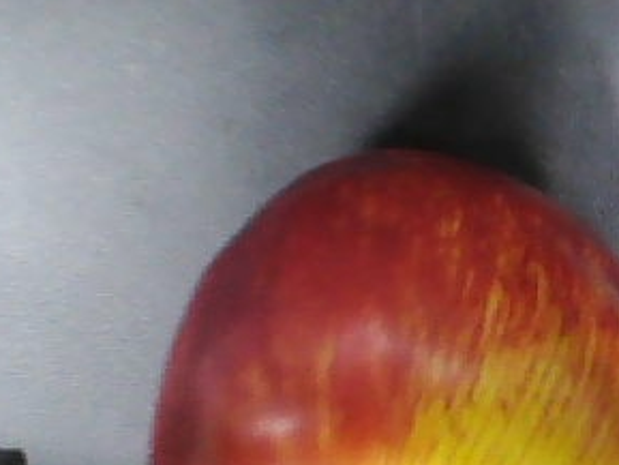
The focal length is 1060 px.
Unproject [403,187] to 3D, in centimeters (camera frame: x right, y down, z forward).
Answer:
(1.3, -0.6, 14.1)

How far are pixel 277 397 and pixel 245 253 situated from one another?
0.026 metres

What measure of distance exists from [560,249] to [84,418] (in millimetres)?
129

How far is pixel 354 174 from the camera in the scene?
148 mm

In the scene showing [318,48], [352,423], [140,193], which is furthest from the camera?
[140,193]

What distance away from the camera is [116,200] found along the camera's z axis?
7.96 inches

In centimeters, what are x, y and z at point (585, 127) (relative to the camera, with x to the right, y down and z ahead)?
(4.6, -1.8, 17.4)

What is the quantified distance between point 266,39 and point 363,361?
0.248ft

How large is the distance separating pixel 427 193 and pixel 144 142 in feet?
0.239

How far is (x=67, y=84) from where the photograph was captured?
193 millimetres

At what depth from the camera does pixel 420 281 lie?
128 millimetres

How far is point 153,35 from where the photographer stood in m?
0.185

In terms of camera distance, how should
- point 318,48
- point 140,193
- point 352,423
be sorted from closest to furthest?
point 352,423, point 318,48, point 140,193

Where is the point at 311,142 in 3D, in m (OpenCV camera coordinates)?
(0.001, -0.016, 0.188)

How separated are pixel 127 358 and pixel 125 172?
42 mm

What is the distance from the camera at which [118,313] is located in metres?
0.214

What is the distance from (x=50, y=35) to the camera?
190 mm

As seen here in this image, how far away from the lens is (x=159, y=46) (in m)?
0.186

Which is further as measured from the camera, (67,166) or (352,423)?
(67,166)

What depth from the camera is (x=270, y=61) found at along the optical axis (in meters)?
0.182

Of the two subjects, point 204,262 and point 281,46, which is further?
point 204,262

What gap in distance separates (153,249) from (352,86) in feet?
0.173

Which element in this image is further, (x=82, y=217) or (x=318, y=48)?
(x=82, y=217)
